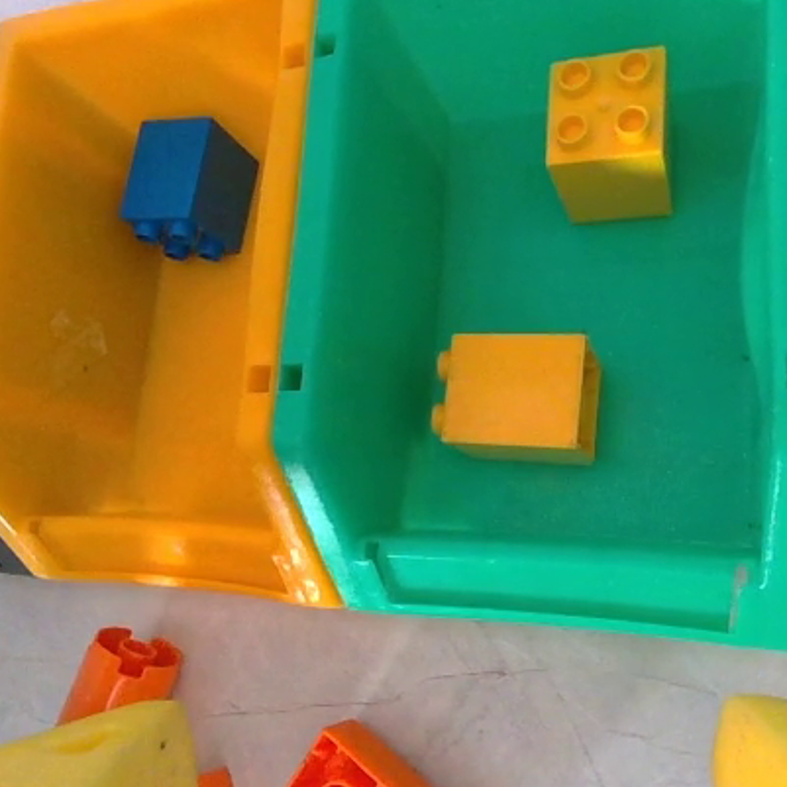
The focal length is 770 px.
Q: in the photo, does the yellow bin at (101, 417) have to go down or up to get to the blue lego at (193, 175)?
1. down
2. up
A: 2. up
Q: Looking at the image, are the gripper's fingertips to the left or to the right of the yellow bin at (101, 417)?
1. right
2. left
A: 1. right
Q: Spatially speaking, is the blue lego at (193, 175) on the right-hand side of the gripper?
1. Yes
2. No
A: 2. No
Q: Is 14 cm forward too far, in the sense that the gripper's fingertips would go past the blue lego at (193, 175)?
1. Yes
2. No
A: 2. No
